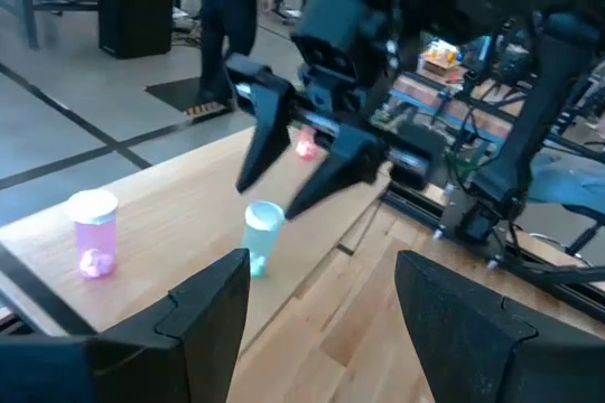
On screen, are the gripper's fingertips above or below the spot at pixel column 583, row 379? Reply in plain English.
In the image, the gripper's fingertips are above the spot at pixel column 583, row 379.

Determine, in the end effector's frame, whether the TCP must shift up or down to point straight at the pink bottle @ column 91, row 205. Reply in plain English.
To aim directly at the pink bottle @ column 91, row 205, the end effector must shift, in its own frame, down.

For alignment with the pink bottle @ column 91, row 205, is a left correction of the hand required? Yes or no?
yes

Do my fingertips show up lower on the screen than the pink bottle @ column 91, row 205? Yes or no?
Yes.

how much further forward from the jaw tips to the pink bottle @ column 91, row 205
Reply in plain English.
The gripper's remaining advance to be level with the pink bottle @ column 91, row 205 is 11.3 cm.

